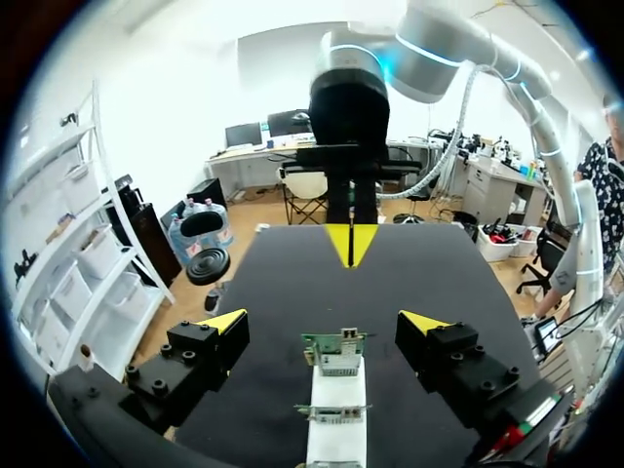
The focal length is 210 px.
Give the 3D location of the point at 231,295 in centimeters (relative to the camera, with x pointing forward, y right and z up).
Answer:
(42.5, -20.6, -13.2)

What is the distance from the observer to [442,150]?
2.01 meters

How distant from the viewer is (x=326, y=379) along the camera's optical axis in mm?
266

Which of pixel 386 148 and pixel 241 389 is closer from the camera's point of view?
pixel 386 148

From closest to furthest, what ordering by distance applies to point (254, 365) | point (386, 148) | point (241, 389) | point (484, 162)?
point (386, 148), point (241, 389), point (254, 365), point (484, 162)

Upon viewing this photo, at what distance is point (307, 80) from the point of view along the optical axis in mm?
2187

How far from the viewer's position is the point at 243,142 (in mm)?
2737

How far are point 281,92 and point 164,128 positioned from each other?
164.0 cm

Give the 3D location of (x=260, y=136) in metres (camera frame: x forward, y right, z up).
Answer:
(2.680, -0.897, 1.500)

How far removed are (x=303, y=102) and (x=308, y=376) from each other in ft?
9.79

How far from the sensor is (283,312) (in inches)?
15.30

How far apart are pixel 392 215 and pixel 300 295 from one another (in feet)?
6.52

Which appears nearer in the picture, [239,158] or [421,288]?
[421,288]

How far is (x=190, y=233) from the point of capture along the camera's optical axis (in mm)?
1177

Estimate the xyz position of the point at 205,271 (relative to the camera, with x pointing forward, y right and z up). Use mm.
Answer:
(1065, -687, -196)

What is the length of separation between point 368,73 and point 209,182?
2584 millimetres

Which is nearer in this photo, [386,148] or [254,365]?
[386,148]

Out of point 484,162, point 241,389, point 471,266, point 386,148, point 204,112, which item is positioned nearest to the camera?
point 386,148

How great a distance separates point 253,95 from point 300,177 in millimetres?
1908

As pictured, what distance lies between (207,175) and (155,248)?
1.47m

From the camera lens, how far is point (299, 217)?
231.8 centimetres

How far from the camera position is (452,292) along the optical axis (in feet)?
1.25

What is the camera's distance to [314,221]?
87.66 inches
